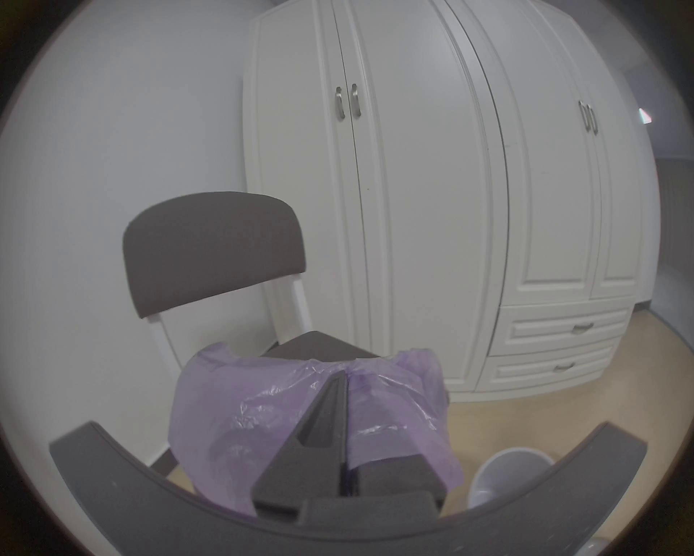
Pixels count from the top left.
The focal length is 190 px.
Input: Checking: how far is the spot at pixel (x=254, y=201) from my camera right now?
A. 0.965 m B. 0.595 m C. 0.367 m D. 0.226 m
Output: C
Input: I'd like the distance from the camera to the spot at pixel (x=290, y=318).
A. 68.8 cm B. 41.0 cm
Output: A
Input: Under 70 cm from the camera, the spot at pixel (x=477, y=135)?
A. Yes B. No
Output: A
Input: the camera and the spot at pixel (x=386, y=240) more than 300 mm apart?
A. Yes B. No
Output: A
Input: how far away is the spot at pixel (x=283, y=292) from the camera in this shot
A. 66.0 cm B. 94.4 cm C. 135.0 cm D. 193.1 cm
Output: A
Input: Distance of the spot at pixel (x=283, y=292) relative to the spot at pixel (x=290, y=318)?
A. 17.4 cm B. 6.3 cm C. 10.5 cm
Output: C
